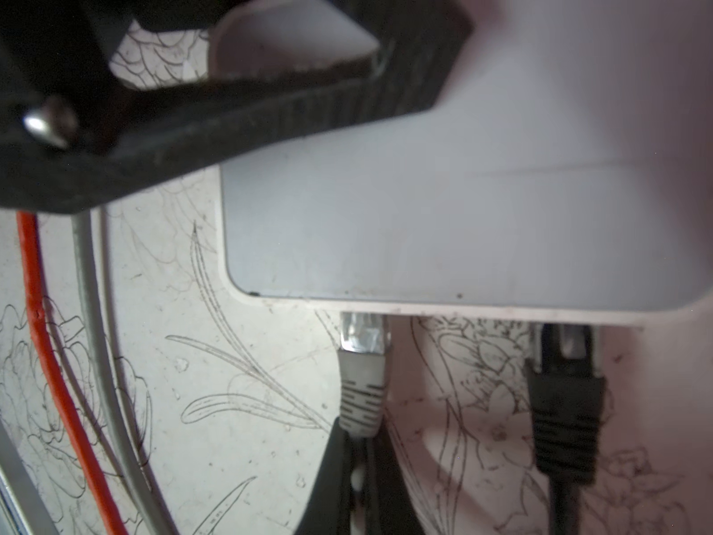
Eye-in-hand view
I'm trying to figure out if point (x=379, y=338) or point (x=116, y=313) is closer to the camera. Which?
Point (x=379, y=338).
Measure the straight-line distance from point (x=321, y=351) to point (x=347, y=337).
Approx. 2.9 cm.
Which has the lower depth value, point (x=475, y=408) or point (x=44, y=431)?
Point (x=475, y=408).
